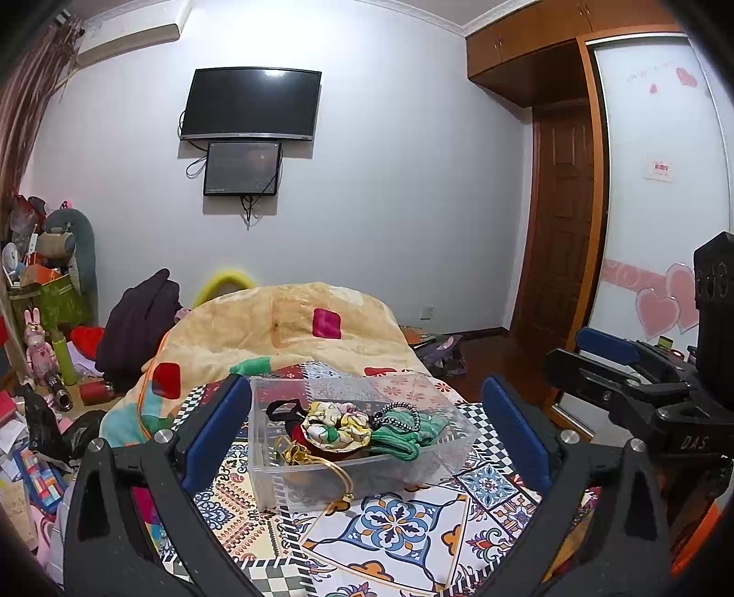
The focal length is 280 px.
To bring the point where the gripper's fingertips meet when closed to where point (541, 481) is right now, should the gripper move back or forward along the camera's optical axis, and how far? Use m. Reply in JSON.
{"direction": "back", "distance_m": 0.073}

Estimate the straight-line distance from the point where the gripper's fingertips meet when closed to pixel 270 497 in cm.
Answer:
20.9

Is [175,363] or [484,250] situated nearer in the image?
[175,363]

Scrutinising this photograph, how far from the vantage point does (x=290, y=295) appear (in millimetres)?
811

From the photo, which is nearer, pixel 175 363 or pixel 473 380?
pixel 175 363

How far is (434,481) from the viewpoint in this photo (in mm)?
291

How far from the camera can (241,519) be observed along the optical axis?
0.198m

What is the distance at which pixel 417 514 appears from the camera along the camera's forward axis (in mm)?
239

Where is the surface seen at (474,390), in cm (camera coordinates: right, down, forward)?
(63.2, 55.4, 152.1)

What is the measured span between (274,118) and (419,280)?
4.462 ft

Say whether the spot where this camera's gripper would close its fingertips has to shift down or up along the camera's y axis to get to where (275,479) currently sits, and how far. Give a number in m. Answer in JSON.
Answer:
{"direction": "down", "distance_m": 0.132}

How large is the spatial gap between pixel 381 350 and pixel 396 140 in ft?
4.418

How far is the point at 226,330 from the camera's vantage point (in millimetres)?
702

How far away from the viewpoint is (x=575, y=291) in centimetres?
158.8

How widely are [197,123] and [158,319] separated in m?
1.075

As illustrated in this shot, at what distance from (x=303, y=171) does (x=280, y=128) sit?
27.8 centimetres

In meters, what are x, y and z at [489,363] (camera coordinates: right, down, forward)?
(0.887, 0.485, 1.879)

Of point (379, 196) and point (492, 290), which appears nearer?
point (379, 196)

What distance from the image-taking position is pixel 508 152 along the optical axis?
1.852 metres

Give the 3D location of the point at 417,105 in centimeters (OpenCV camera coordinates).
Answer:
(32.4, -124.2, 150.8)

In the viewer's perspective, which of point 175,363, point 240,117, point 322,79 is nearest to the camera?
point 175,363

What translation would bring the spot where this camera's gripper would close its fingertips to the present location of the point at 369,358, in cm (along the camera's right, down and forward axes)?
(0.4, 12.9, 60.2)

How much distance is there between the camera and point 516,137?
6.055 ft

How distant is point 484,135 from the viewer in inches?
68.28

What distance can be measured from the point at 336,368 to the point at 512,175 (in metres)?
2.145

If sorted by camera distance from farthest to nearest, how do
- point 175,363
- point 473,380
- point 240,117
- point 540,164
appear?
point 540,164 → point 473,380 → point 240,117 → point 175,363

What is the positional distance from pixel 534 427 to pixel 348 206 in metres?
1.610
